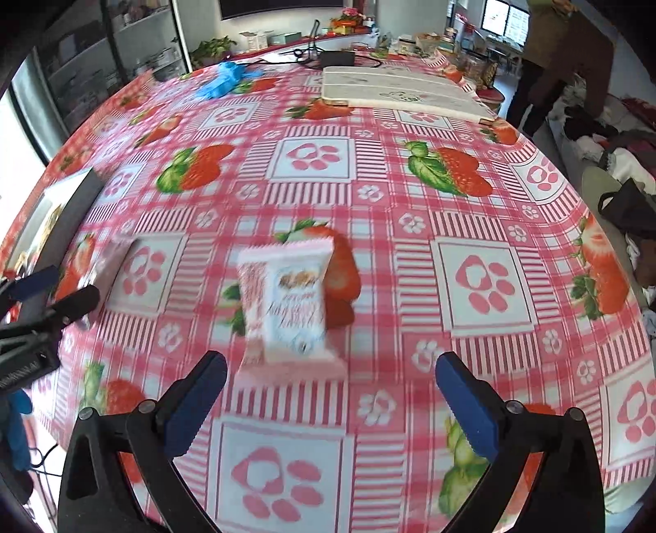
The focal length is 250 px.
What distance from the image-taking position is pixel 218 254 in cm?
16.0

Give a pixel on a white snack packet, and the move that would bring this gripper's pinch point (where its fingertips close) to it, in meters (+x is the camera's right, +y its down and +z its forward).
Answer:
(287,304), offset (-0.022, -0.025, -0.006)

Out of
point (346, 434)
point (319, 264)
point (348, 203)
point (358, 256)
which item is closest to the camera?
point (346, 434)

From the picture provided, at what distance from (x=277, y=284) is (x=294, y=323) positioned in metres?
0.024

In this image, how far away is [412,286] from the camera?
147 millimetres

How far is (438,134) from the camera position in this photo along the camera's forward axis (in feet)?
0.766

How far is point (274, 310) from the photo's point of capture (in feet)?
0.402

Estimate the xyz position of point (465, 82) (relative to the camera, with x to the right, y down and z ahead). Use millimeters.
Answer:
(259, -380, 321)

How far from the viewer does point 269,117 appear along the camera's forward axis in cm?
25.1

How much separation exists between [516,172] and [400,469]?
0.294 meters

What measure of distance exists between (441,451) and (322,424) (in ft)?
0.215

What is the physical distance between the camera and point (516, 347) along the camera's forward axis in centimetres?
12.5

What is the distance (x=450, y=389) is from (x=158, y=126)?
475 millimetres

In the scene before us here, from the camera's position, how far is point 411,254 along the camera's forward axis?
0.518ft

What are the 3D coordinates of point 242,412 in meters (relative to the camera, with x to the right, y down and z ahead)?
(-0.047, 0.069, 0.114)

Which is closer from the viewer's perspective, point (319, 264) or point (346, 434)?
point (346, 434)

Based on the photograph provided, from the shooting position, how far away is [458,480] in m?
0.091

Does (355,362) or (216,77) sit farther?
(216,77)
